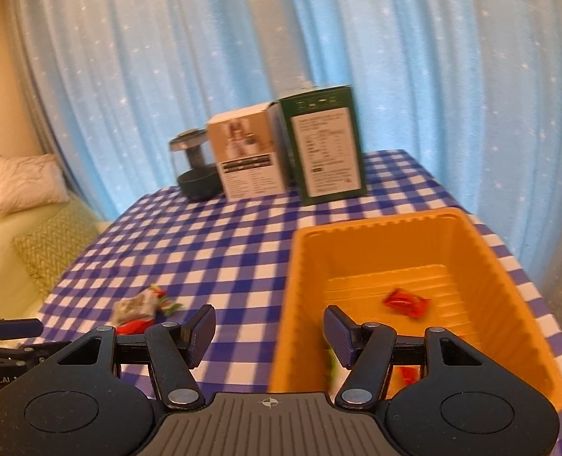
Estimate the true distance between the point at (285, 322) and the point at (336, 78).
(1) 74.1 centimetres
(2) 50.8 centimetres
(1)
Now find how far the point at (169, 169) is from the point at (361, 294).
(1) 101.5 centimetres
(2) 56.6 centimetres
(1)
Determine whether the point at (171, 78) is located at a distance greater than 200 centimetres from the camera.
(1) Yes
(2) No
(2)
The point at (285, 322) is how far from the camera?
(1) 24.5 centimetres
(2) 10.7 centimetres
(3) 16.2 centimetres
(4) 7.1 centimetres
(1)
